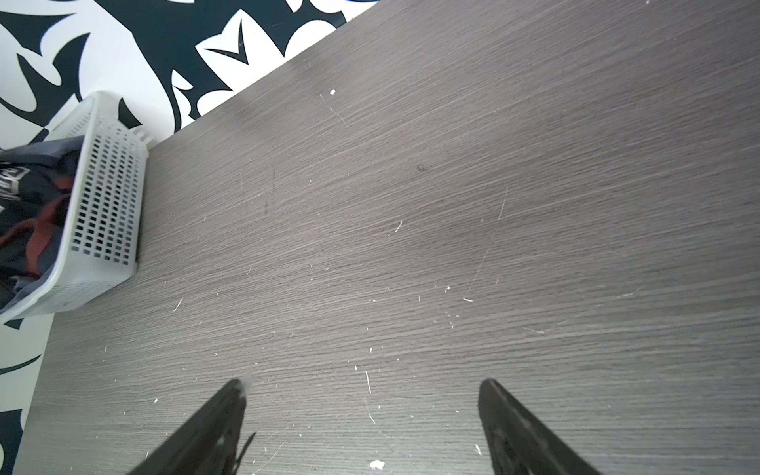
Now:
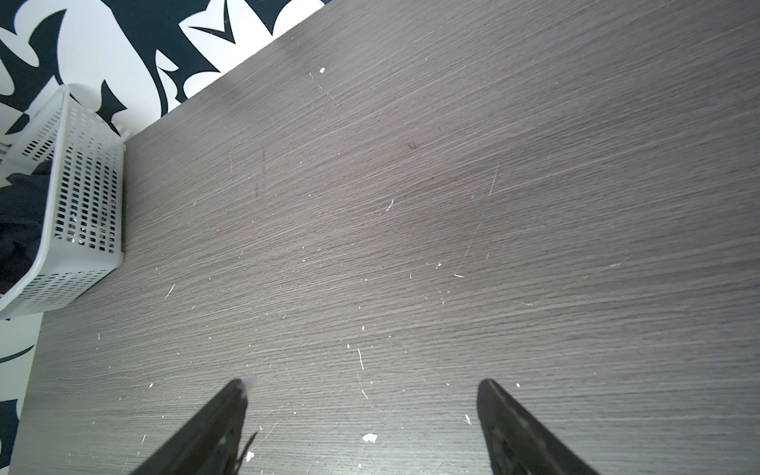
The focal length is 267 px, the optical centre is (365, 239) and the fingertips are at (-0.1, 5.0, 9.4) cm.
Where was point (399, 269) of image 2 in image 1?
[408, 291]
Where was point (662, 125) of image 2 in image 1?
[673, 155]
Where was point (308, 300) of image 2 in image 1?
[316, 319]
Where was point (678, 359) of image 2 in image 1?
[696, 395]
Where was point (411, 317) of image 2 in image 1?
[420, 340]
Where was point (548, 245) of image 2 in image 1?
[559, 271]
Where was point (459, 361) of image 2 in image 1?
[468, 388]
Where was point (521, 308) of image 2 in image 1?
[533, 335]
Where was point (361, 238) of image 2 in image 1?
[370, 258]
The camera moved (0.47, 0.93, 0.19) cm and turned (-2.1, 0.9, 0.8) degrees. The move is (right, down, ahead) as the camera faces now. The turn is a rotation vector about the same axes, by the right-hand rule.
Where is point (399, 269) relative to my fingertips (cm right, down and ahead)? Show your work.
Same point in image 1: (408, 291)
Lens distortion: small, but non-square pixels can throw off triangulation
Depth by eye ≈ 24.0 cm
Right of the camera ≈ 3.2 cm
Down from the camera ≈ 2.6 cm
Offset = (right, down, depth) − fingertips = (3.2, 2.6, 24.0) − (-0.1, 5.0, 9.4) = (3.3, -2.4, 14.6) cm
Between the fingers? no
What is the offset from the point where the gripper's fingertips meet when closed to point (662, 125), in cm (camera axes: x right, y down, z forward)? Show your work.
Same point in image 1: (673, 155)
Lens distortion: small, but non-square pixels can throw off triangulation
Depth by eye ≈ 18.3 cm
Right of the camera ≈ 20.5 cm
Down from the camera ≈ -7.3 cm
Offset = (right, down, depth) − fingertips = (20.5, -7.3, 18.3) − (-0.1, 5.0, 9.4) = (20.6, -12.3, 8.9) cm
Between the fingers? no
